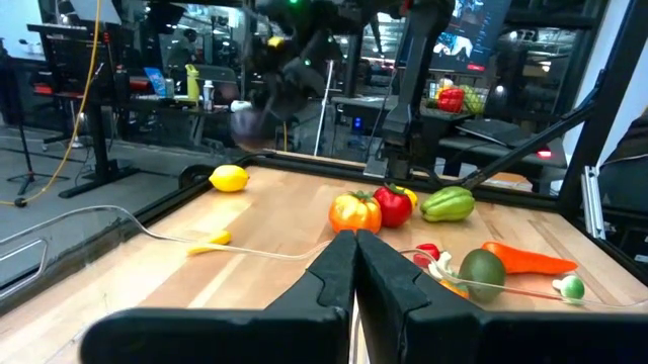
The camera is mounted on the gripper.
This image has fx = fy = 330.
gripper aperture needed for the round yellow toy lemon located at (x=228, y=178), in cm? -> 4.9 centimeters
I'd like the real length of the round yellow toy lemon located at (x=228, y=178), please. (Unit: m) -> 0.071 meters
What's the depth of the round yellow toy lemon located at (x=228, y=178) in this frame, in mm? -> 600 millimeters
